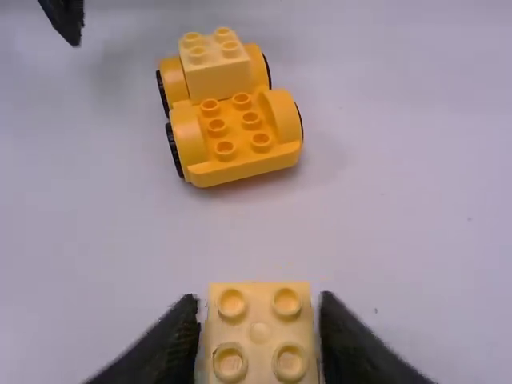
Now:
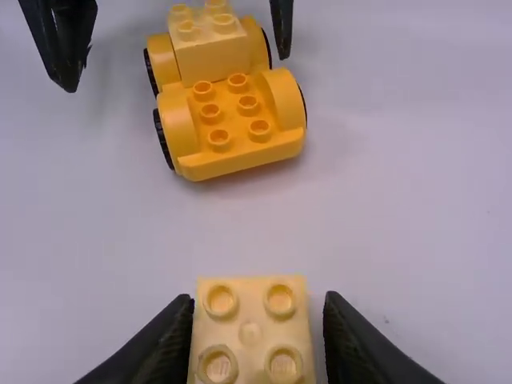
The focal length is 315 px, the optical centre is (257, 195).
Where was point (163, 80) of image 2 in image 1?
[173, 98]
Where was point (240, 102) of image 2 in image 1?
[243, 117]
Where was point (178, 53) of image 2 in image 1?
[188, 74]
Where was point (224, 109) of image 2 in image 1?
[229, 123]
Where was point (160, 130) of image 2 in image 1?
[172, 141]
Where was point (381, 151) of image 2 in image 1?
[370, 162]
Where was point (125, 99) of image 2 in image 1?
[136, 115]
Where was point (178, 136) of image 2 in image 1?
[189, 147]
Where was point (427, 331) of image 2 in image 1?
[412, 320]
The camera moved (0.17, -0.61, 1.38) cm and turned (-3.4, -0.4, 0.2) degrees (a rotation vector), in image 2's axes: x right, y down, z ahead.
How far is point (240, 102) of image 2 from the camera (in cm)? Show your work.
Same point in image 1: (243, 117)
Lens distortion: small
Without the rotation = (243, 117) rotated by (3.4, 0.4, -0.2) degrees = (245, 97)
Parallax in x = 245 − 240 = 5 px, too small to triangulate
Estimated depth ≈ 13.4 cm
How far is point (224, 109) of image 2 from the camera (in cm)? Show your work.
Same point in image 1: (229, 123)
Lens distortion: small
Without the rotation = (229, 123) rotated by (3.4, 0.4, -0.2) degrees = (231, 103)
Parallax in x = 231 − 224 = 7 px, too small to triangulate
Estimated depth ≈ 13.5 cm
